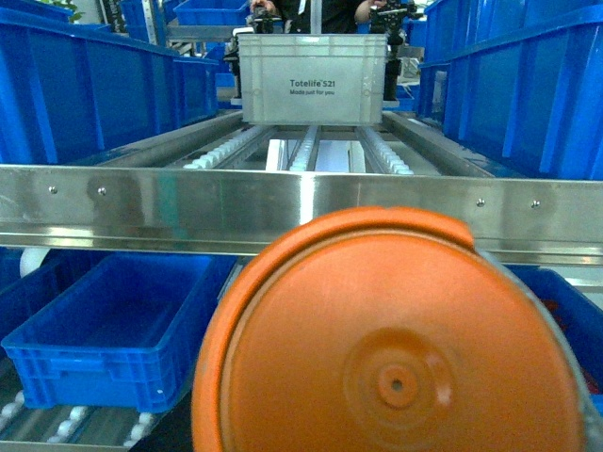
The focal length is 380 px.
(1) What's the distance from my viewpoint to the spot at pixel (249, 91)? Tell me briefly.
Solution: Its depth is about 1.00 m.
(2) So which is further, the orange cap near (391, 339) or the spot at pixel (309, 123)? Tell me briefly.
Solution: That would be the spot at pixel (309, 123).
(3) I need to know: is the spot at pixel (98, 266) over 0.5 m from the camera? True or false?
Solution: True
(4) Is the spot at pixel (82, 188) set back farther from the camera than the spot at pixel (285, 380)? True or false?
Solution: True
(5) Which is the more distant of the spot at pixel (240, 248) and the spot at pixel (319, 94)? Tell me briefly.
Solution: It would be the spot at pixel (319, 94).
